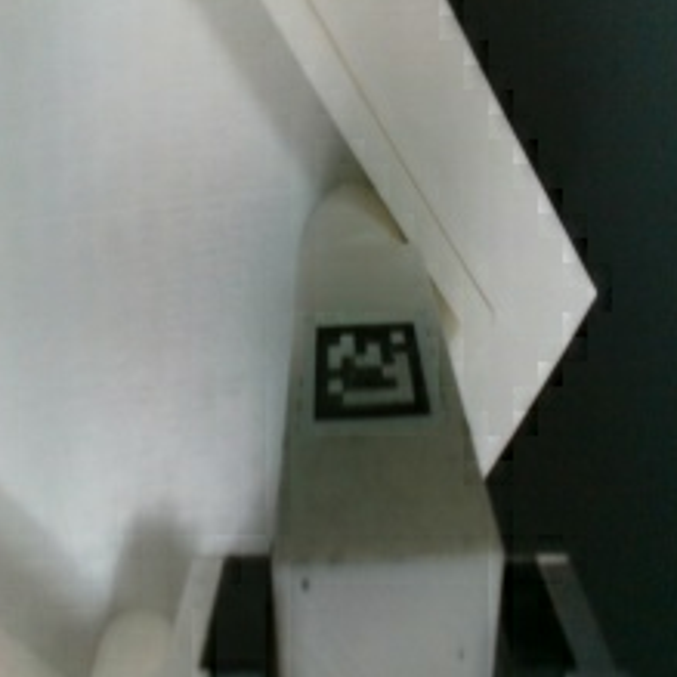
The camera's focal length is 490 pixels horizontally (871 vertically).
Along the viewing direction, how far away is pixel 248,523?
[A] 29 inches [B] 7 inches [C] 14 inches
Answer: [B] 7 inches
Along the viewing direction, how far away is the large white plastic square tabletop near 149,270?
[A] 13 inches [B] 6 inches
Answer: [B] 6 inches
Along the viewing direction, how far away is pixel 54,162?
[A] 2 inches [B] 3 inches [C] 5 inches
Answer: [C] 5 inches
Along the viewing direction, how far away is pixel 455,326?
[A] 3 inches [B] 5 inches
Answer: [B] 5 inches
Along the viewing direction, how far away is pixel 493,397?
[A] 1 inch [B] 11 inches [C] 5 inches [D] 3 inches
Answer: [C] 5 inches
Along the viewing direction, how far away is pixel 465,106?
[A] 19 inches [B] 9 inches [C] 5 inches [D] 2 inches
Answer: [C] 5 inches
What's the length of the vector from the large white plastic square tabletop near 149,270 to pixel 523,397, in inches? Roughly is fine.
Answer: 4 inches.
